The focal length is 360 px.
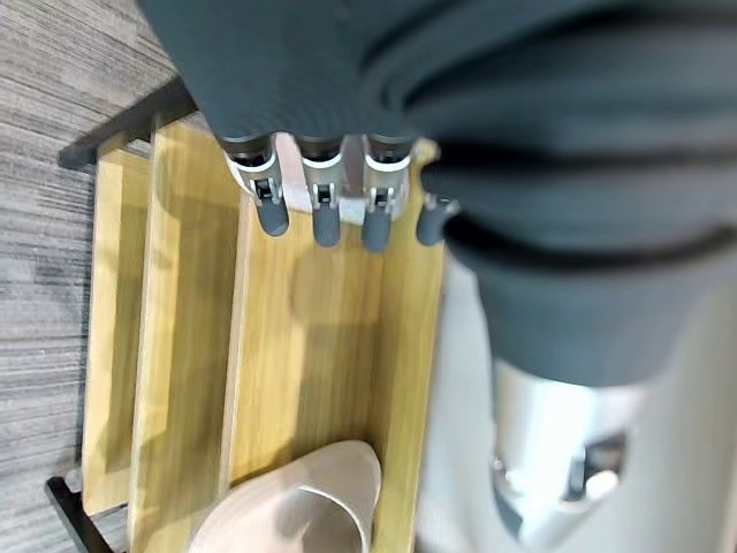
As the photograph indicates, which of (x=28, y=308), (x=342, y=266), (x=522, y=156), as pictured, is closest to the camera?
(x=522, y=156)

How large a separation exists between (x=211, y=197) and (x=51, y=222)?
30.1cm

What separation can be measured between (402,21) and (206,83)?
0.136ft

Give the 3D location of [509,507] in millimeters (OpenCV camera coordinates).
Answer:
(40, 63, 109)

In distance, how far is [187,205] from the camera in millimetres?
409

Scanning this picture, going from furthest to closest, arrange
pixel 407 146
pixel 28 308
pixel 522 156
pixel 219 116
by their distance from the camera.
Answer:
pixel 28 308
pixel 407 146
pixel 219 116
pixel 522 156

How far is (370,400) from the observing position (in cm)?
46.2

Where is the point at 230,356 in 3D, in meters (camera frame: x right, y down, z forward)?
(-0.126, 0.051, 0.312)

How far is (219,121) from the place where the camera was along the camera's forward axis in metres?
0.084

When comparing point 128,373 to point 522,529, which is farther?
point 128,373

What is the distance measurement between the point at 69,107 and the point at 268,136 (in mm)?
647

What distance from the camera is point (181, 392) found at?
1.406 feet

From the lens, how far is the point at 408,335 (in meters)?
0.436

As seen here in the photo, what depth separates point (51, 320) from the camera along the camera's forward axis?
1.771 ft

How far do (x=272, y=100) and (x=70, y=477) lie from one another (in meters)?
0.758

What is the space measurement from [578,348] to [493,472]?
0.065 metres

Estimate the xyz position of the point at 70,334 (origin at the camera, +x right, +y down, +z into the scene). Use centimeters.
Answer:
(-47.7, 5.8, 56.1)

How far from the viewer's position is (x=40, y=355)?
534mm

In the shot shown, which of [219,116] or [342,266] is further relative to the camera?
[342,266]

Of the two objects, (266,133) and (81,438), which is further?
(81,438)

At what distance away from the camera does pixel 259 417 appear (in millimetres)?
325

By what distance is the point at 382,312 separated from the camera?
1.494 ft

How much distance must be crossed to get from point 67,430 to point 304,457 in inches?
18.80
